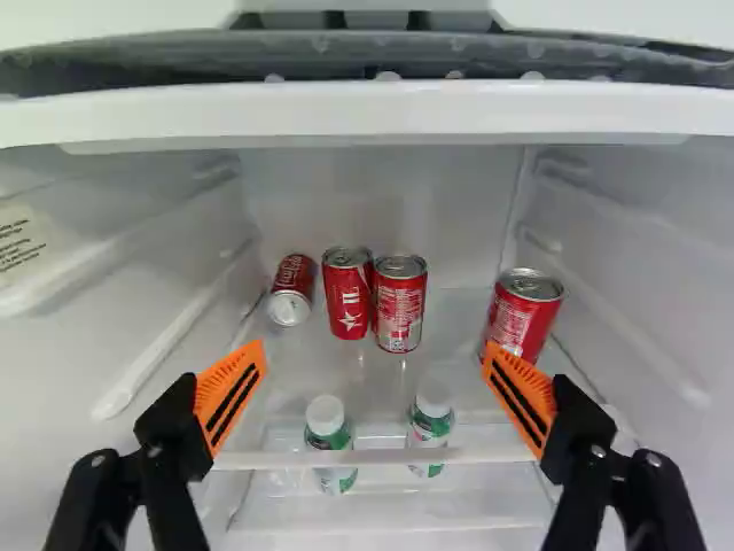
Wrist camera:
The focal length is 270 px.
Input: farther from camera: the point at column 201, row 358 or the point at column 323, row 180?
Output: The point at column 323, row 180
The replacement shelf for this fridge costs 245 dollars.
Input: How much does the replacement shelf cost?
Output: The replacement shelf costs 245 dollars.
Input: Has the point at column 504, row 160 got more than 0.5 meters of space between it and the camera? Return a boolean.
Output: False
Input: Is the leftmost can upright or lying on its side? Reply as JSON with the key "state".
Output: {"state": "lying on its side"}
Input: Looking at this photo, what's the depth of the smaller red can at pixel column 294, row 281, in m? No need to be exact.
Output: 0.35 meters
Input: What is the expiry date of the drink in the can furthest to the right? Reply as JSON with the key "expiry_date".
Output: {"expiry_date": "can't tell from the photo"}
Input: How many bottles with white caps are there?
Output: There are two bottles with white caps.
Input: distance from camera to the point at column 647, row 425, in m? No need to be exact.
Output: 0.22 meters
